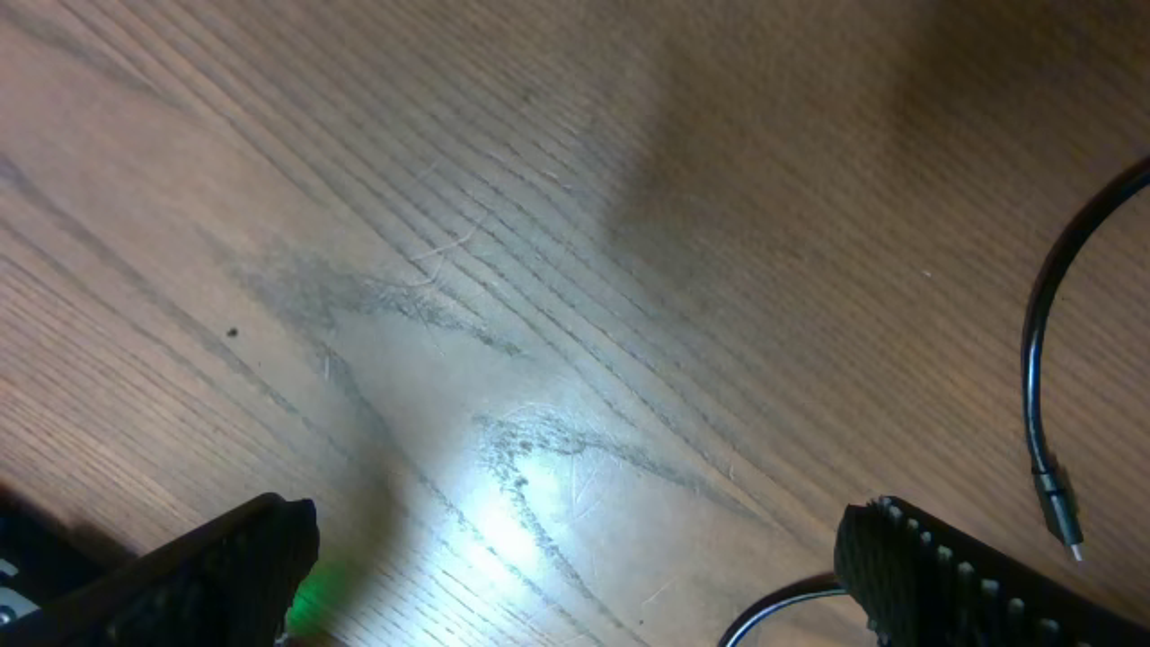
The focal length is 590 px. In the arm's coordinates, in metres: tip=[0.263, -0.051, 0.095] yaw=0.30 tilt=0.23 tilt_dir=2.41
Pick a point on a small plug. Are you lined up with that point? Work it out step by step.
Small plug: pixel (1052, 482)
Where the gripper would land: (613, 342)
Gap right in the picture ≈ 0.145 m
Gap up in the picture ≈ -0.040 m
Picture right, in the arm's axes = (cos(yaw), sin(yaw)) = (cos(0.30), sin(0.30)) = (0.955, 0.296)
Picture up, in the arm's axes = (-sin(yaw), cos(yaw)) = (-0.296, 0.955)
Move = gap right × picture right + gap up × picture up = 0.145 × (0.955, 0.296) + (-0.040) × (-0.296, 0.955) = (0.150, 0.005) m
Target = tip + move = (0.263, -0.051) + (0.150, 0.005) = (0.413, -0.046) m
Length of the move = √(0.150² + 0.005²) = 0.150 m
Lined up (within 0.02 m)? 0.150 ≥ 0.02, so no
